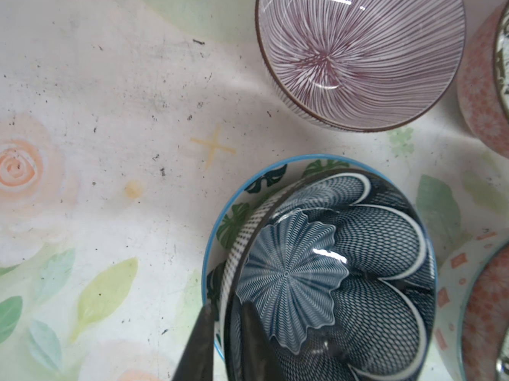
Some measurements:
Prompt: I need the approach-axis distance from the fingertips to the green leaf bowl at 229,226. Tell me briefly.
Response: Approximately 4.5 centimetres.

Prompt: You're looking through the wrist camera. How would you move to aim straight at the green leaf bowl at 229,226? Answer in a sentence.
Response: Go 0.1 centimetres to the right and 0.6 centimetres up.

Prompt: State whether the dark blue petal bowl at 340,282 appears left or right of the gripper. Tell me briefly.
Response: Right, as far as I can tell.

Prompt: How far forward, along the gripper's axis, is the dark blue petal bowl at 340,282 from the tips of the jaws? Tell me briefly.
Response: Roughly 4.6 centimetres.

